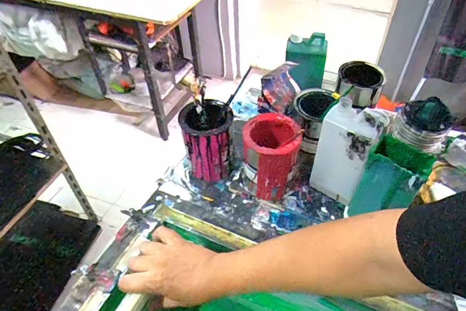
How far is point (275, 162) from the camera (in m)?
0.61
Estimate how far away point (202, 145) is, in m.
0.65
